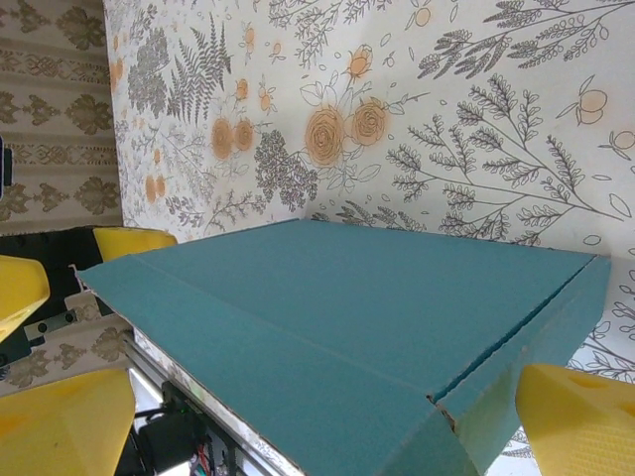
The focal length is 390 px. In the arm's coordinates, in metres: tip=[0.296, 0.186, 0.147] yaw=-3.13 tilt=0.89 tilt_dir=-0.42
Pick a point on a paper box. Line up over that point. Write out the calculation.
Paper box: pixel (347, 307)
Where the gripper would land: (325, 385)
Gap right in the picture ≈ -0.022 m (measured parallel to the ground, though from here the point appears right of the landing spot)
Gap up in the picture ≈ 0.009 m
Picture right, in the arm's axes = (cos(yaw), sin(yaw)) = (cos(-3.13), sin(-3.13)) = (-1.000, -0.012)
Picture up, in the arm's axes = (-sin(yaw), cos(yaw)) = (0.012, -1.000)
Move = gap right * picture right + gap up * picture up = -0.022 * (-1.000, -0.012) + 0.009 * (0.012, -1.000) = (0.022, -0.009) m
Target = tip + move = (0.296, 0.186) + (0.022, -0.009) = (0.318, 0.177) m
Distance to move = sqrt(0.022^2 + (-0.009)^2) = 0.024 m
Already lined up (within 0.02 m)? 0.024 >= 0.02, so no
